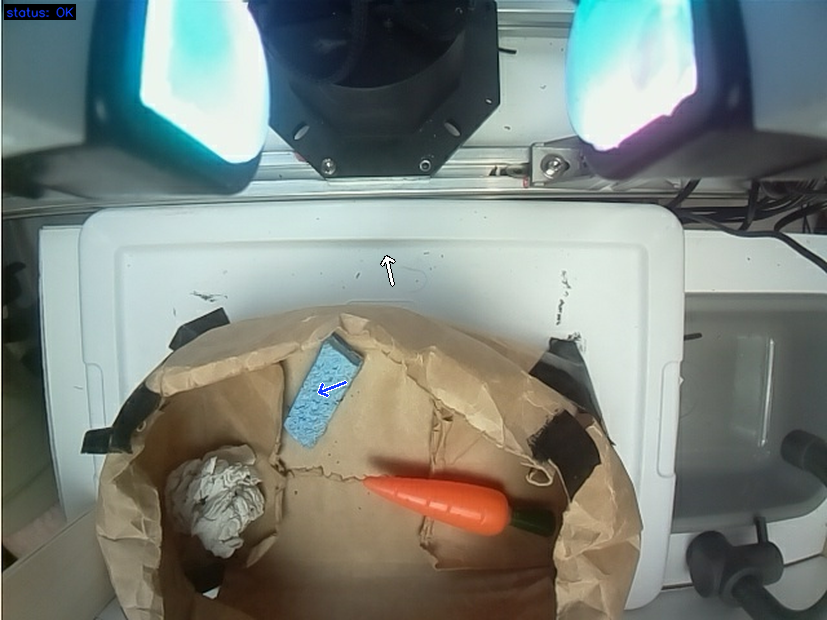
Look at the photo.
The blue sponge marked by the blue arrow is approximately 26mm in width.
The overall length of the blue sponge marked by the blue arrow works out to 67mm.
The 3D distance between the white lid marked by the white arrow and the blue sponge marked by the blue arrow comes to 95mm.
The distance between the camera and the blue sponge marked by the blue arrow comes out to 264mm.
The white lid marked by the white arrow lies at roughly 278mm from the camera.
